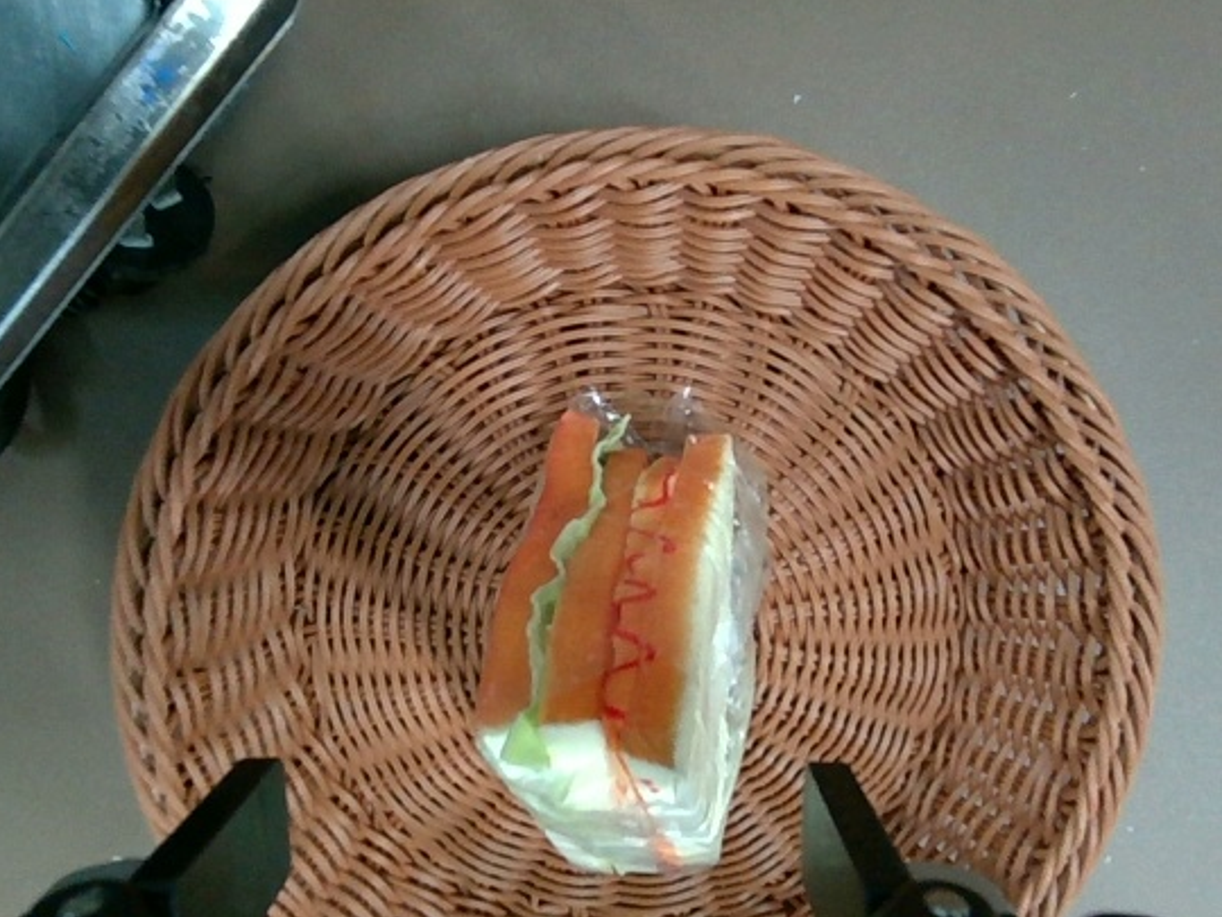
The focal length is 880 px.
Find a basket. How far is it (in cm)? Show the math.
Position in the image: (295, 465)
Endpoints: (116, 577), (1162, 577)
Size in pixels = 1162 − 116 = 1046 px
True size ≈ 28.6 cm
Depth = focal length × true size / size in pixels = 880 × 28.6 / 1046 = 24.1 cm
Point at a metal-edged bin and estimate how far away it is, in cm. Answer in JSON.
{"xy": [48, 193], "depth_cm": 19.4}
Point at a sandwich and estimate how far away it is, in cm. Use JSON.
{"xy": [621, 632], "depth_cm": 18.4}
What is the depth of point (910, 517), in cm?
28.1
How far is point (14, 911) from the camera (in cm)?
30.8
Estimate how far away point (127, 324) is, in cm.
27.5
